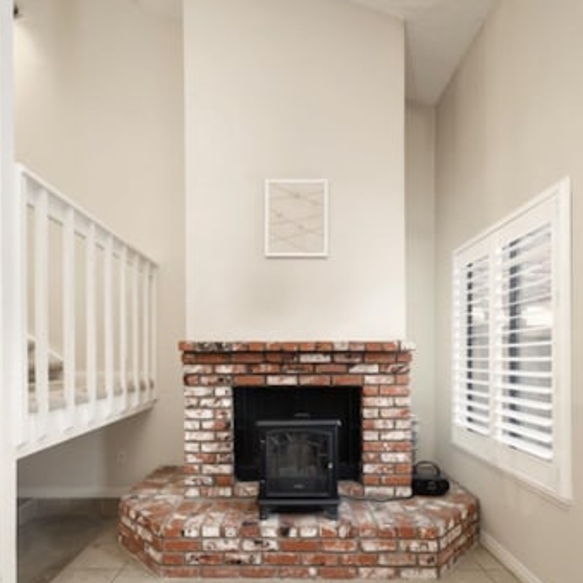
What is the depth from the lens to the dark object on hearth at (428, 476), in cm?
308.8
